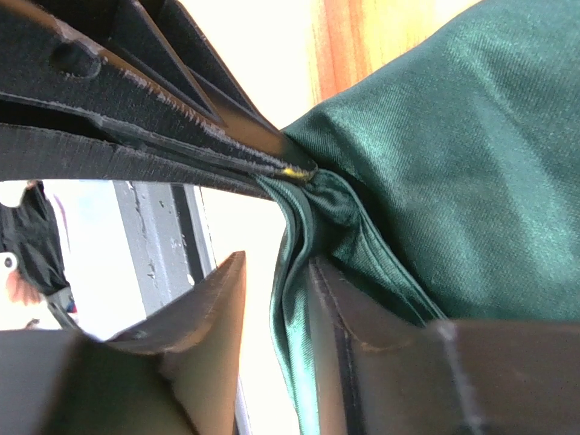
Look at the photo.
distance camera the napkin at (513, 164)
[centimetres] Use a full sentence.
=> The napkin at (513, 164) lies at roughly 9.1 cm from the camera.
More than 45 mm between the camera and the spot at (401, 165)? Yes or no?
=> Yes.
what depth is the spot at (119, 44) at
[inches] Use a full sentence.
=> From where the picture was taken, the spot at (119, 44) is about 4.4 in away.
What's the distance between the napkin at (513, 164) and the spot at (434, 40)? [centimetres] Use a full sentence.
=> The segment joining the napkin at (513, 164) and the spot at (434, 40) has a length of 3.6 cm.
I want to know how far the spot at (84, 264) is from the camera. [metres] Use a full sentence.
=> From the viewpoint of this photo, the spot at (84, 264) is 0.545 m away.
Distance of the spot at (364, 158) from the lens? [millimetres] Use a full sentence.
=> From the viewpoint of this photo, the spot at (364, 158) is 117 mm away.
